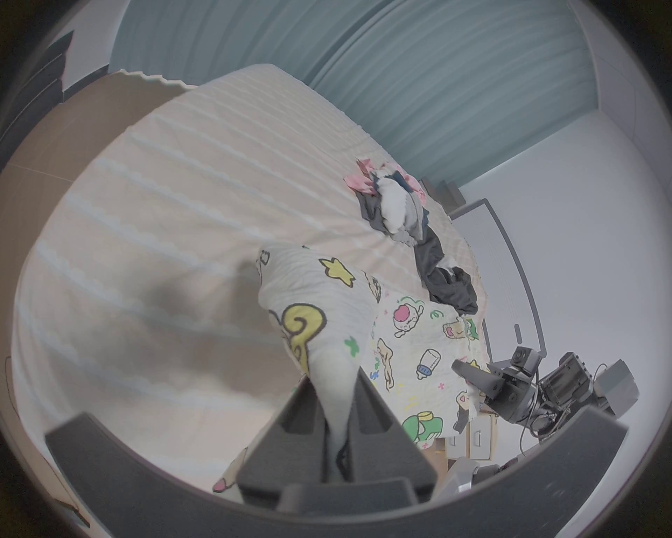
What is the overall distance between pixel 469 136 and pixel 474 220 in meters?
0.775

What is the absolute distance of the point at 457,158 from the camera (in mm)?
1371

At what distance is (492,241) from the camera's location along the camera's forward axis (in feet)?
4.174

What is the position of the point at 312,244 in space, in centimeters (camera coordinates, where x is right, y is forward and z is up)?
(-4.2, 32.2, 4.4)

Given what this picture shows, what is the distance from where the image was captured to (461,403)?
14.0 cm

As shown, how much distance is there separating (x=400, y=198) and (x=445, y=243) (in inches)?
30.93

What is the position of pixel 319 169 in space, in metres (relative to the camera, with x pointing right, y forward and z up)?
(-0.042, 0.442, 0.264)

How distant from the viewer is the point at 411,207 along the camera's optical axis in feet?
1.699

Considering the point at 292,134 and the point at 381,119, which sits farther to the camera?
the point at 381,119

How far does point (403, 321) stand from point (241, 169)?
0.356 metres

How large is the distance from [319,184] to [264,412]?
444 mm

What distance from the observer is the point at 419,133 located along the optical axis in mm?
1183

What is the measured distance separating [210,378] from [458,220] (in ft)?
6.800

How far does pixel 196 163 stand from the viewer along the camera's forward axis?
0.227 meters

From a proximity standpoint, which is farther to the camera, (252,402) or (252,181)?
(252,181)

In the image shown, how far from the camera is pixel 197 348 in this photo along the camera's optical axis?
0.493 ft

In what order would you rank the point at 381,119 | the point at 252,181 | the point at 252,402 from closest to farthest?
the point at 252,402 < the point at 252,181 < the point at 381,119

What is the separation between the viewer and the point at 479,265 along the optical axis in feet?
4.294

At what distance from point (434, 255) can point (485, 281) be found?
0.985 m

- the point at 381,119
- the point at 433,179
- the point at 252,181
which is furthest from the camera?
the point at 433,179

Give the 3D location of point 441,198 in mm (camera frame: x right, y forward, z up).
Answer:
(1138, 1718, 768)

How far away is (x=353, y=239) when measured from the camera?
41.3cm

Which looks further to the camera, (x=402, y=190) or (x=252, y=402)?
(x=402, y=190)
